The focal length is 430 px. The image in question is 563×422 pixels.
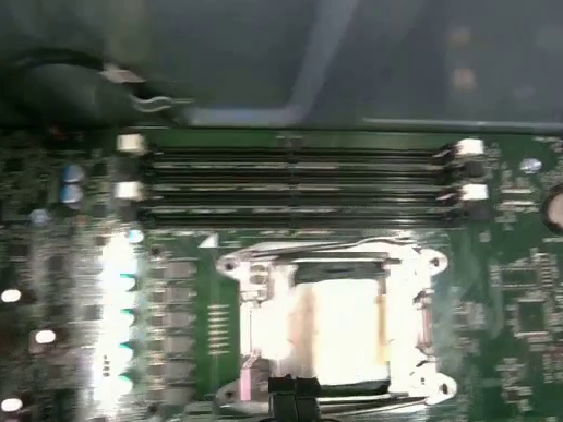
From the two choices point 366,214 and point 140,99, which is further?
point 366,214

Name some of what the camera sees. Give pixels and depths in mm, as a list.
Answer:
- cpu [339,329]: 184 mm
- metal-framed socket [247,279]: 188 mm
- green motherboard [510,302]: 203 mm

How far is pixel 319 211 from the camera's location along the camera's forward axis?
20.0cm

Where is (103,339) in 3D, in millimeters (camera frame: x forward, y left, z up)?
(180, 77, -55)

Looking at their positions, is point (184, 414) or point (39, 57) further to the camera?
point (184, 414)

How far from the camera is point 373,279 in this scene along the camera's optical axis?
0.191 meters

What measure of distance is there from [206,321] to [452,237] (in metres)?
0.121

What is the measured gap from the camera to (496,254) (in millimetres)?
207

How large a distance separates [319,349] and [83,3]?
0.150 metres

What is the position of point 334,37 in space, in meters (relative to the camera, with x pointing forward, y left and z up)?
(0.141, -0.017, 0.055)

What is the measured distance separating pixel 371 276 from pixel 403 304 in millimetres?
19

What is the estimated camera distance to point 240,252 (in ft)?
0.631

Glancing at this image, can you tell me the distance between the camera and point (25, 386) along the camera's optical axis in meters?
0.172

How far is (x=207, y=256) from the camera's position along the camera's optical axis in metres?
0.191

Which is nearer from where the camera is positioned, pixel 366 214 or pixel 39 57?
pixel 39 57

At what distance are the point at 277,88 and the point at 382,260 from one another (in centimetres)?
8.8

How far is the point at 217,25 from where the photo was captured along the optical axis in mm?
136

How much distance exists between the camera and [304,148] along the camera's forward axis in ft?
0.671
